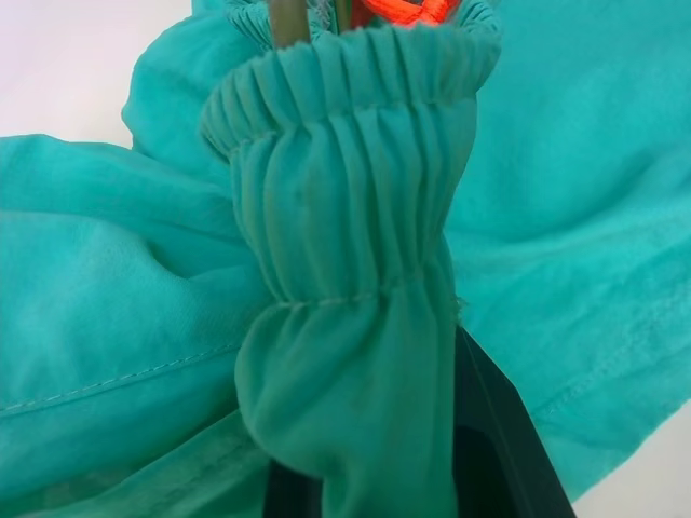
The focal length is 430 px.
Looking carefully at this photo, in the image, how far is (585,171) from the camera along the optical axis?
0.119m

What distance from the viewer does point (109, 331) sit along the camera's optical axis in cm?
8.8

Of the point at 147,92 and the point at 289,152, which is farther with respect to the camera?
the point at 147,92

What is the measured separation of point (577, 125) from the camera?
0.398 ft

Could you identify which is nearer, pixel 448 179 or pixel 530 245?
pixel 448 179

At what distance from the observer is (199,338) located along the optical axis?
0.291ft

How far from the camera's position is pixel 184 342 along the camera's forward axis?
8.8cm

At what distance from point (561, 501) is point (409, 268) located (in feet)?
0.124

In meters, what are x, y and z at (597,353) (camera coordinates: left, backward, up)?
(-0.066, -0.111, -0.024)

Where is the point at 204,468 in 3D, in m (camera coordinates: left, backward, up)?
(0.028, -0.085, -0.042)

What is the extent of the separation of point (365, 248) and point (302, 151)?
0.054 feet

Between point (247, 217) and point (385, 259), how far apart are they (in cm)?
2.1

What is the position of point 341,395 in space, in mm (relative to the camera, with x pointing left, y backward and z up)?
(0, -58, -18)

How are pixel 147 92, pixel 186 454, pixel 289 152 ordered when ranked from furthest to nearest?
pixel 147 92, pixel 186 454, pixel 289 152

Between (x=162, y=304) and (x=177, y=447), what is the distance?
3.0cm

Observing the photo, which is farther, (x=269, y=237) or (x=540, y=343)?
(x=540, y=343)

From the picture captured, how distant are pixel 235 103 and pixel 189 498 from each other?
7.6cm

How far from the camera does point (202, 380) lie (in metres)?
0.089

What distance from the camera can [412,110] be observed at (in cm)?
6.0

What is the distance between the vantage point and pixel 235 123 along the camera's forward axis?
0.204ft

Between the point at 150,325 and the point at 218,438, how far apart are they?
27mm

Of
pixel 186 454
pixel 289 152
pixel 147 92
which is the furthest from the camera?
pixel 147 92

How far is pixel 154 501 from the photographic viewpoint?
85mm
